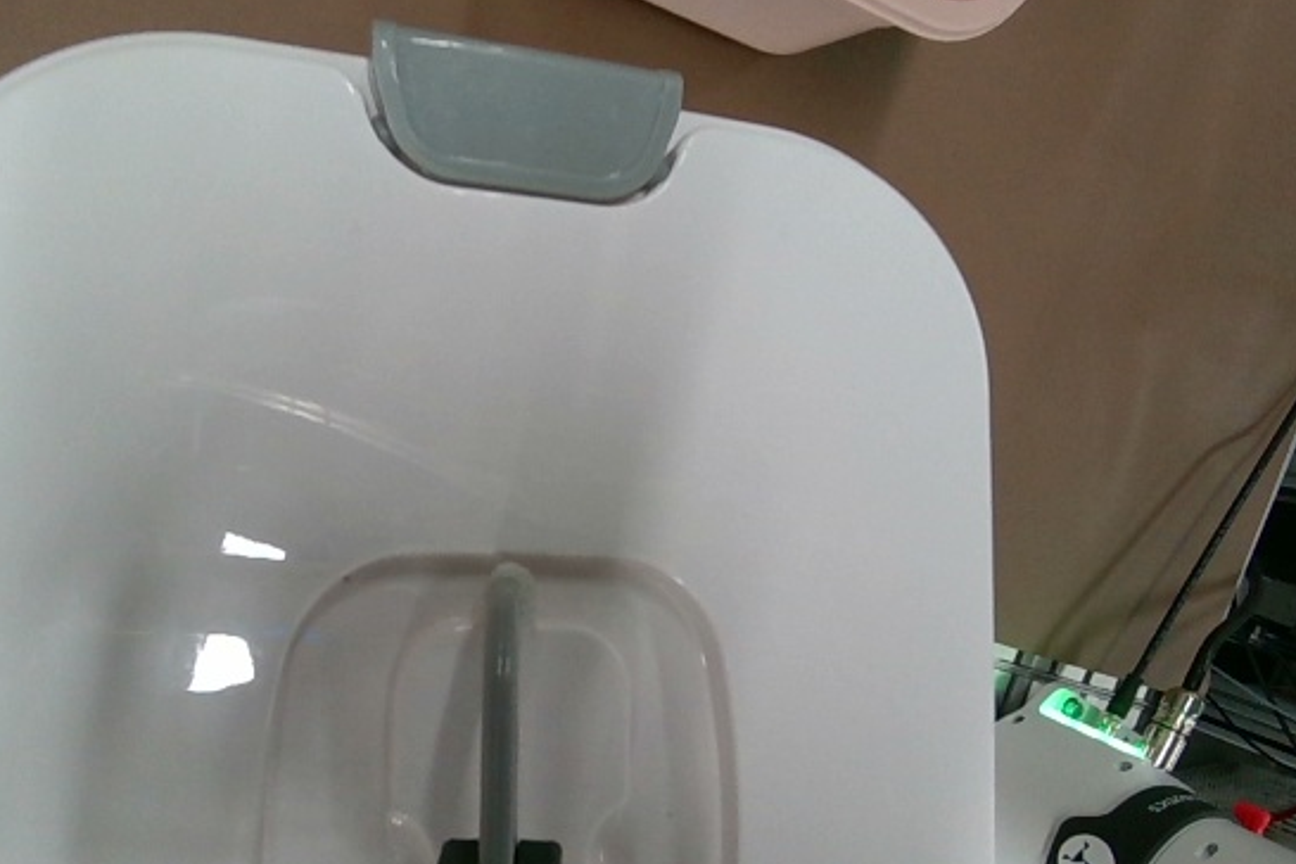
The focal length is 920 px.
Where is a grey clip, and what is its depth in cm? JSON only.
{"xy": [483, 112], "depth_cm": 16.8}
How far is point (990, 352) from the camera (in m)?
0.61
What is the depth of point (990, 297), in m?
0.60
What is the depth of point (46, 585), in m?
0.17
